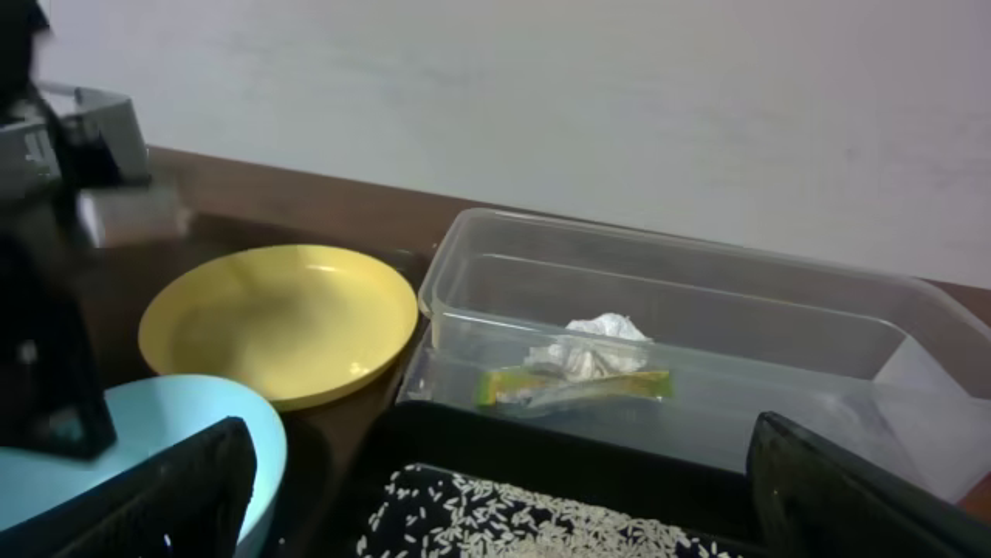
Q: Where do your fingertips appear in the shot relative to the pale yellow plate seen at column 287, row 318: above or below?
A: below
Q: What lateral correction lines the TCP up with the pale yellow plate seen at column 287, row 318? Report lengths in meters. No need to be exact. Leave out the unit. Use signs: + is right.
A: -0.16
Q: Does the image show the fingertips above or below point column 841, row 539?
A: above
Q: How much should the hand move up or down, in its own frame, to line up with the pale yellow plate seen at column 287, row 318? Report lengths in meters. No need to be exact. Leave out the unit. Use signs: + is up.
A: -0.11
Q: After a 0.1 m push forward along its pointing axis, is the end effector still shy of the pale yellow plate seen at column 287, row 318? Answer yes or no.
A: yes
